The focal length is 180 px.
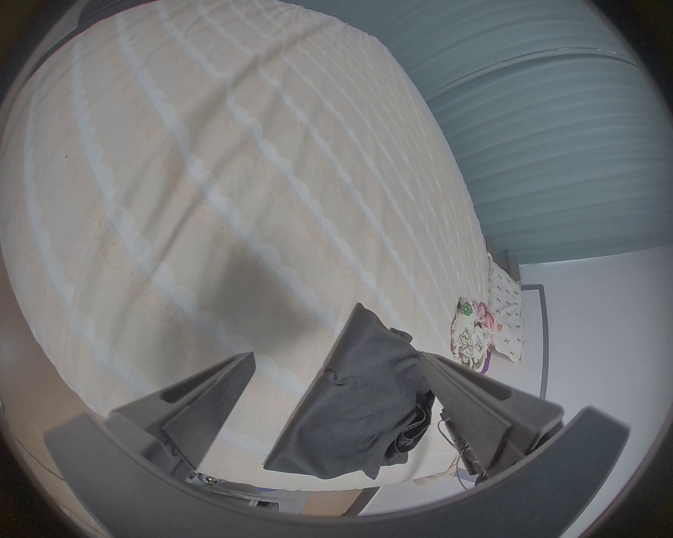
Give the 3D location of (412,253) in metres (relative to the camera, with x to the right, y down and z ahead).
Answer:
(0.144, -0.029, 0.328)

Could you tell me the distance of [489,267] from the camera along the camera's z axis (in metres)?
1.109

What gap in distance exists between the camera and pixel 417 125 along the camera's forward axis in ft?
1.618

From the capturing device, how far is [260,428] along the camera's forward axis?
0.130 meters

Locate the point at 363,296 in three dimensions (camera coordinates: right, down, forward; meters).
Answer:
(0.036, 0.035, 0.234)

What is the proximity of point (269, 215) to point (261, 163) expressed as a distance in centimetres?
5.7

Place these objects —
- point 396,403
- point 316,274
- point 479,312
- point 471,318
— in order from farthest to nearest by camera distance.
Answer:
point 479,312, point 471,318, point 396,403, point 316,274

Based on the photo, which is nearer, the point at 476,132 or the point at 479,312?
the point at 479,312

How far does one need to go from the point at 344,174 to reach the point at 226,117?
15.9 cm

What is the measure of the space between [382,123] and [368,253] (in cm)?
31.8

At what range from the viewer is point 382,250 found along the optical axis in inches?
10.56

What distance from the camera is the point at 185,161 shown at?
11.3 centimetres

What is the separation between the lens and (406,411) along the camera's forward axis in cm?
25.3

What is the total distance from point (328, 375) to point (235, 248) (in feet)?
0.499

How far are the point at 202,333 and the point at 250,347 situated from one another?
0.041 meters

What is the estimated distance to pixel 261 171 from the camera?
159 mm

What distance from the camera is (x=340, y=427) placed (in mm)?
171

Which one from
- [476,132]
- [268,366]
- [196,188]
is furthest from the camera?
[476,132]

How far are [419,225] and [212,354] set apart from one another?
1.309 feet

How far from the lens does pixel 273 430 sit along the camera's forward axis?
13.7cm

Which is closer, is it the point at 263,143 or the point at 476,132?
the point at 263,143

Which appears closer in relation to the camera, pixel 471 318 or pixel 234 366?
pixel 234 366

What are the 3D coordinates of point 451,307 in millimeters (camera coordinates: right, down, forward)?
(329, 109, 461)
